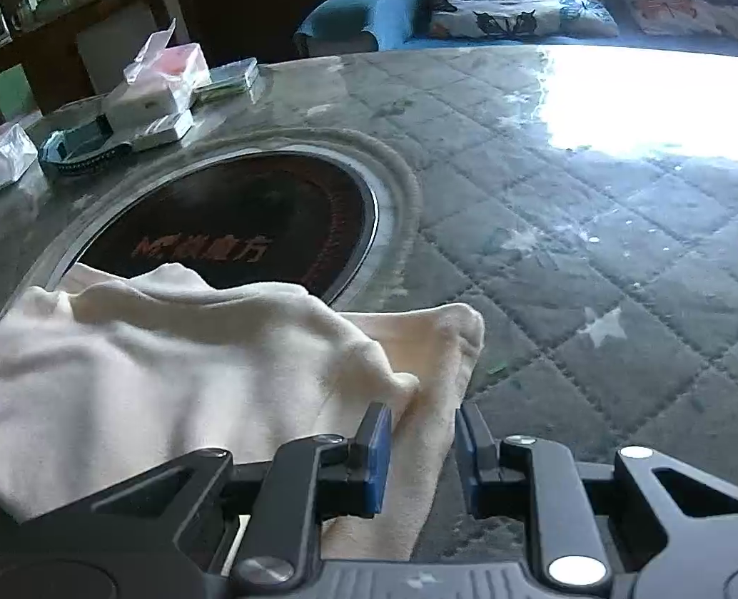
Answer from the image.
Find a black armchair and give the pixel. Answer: I don't see a black armchair.
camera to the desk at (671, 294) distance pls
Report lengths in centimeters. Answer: About 22.2 cm
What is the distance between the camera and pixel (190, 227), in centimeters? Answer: About 36.0 cm
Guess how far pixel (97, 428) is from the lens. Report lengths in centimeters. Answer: About 20.2 cm
